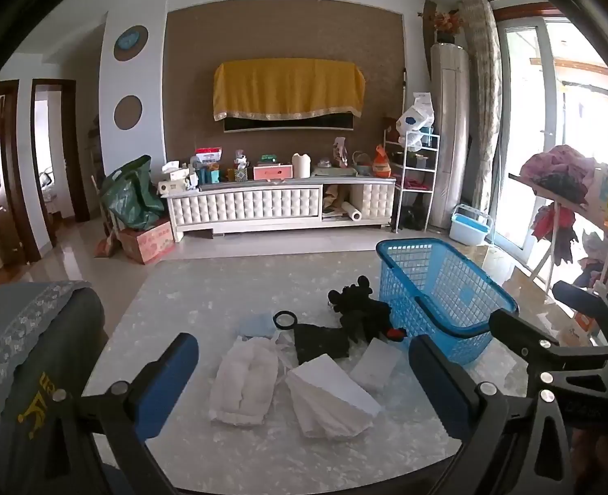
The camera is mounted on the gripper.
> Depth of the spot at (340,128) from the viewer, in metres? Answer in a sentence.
Measured from the camera, the spot at (340,128) is 1.77 metres away.
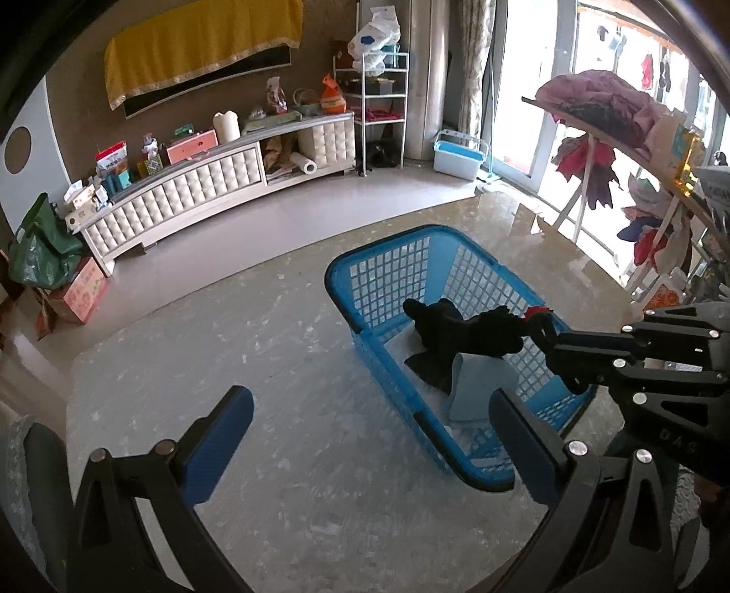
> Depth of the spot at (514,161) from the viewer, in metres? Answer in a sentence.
Measured from the camera, the spot at (514,161) is 1.60 metres away.
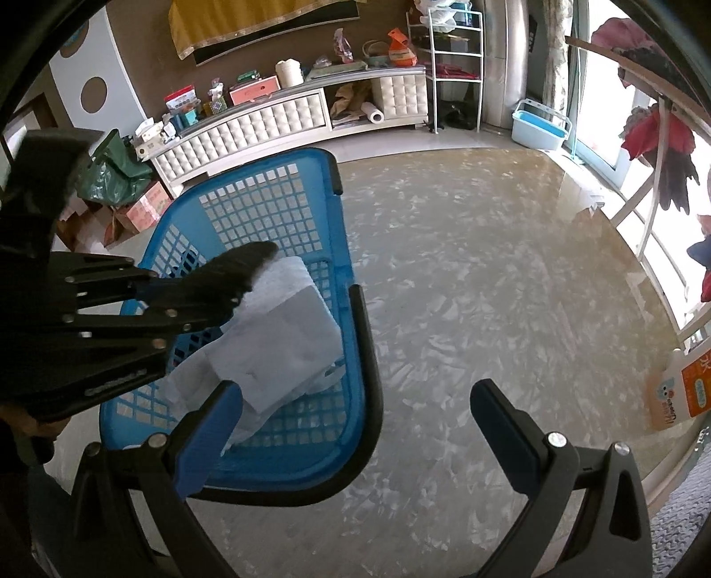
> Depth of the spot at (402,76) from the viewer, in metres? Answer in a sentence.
Measured from the camera, the spot at (402,76) is 1.05 metres away.
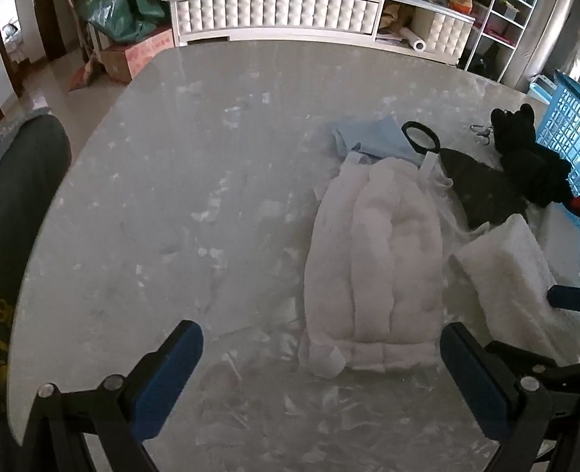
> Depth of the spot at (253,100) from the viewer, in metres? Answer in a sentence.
Measured from the camera, the spot at (253,100) is 0.28 metres away.
